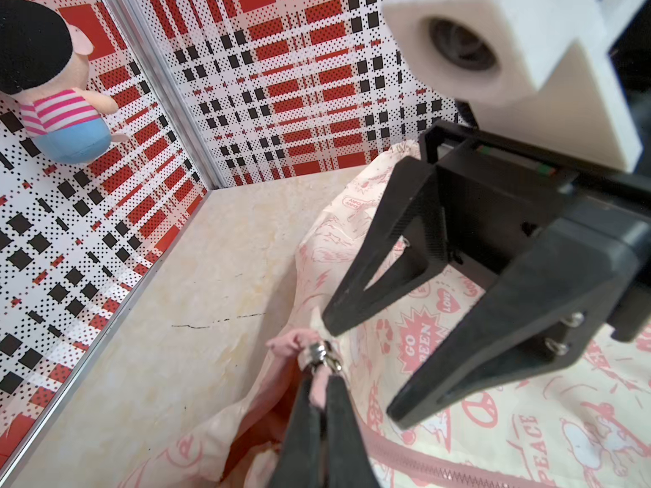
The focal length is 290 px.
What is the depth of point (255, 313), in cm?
39.3
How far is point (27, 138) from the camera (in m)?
0.401
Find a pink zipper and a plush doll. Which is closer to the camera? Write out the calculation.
Pink zipper: pixel (430, 465), depth ≈ 22.7 cm
Plush doll: pixel (18, 42), depth ≈ 31.9 cm
Comparison: 22.7 < 31.9
Answer: pink zipper
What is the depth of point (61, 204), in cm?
43.9
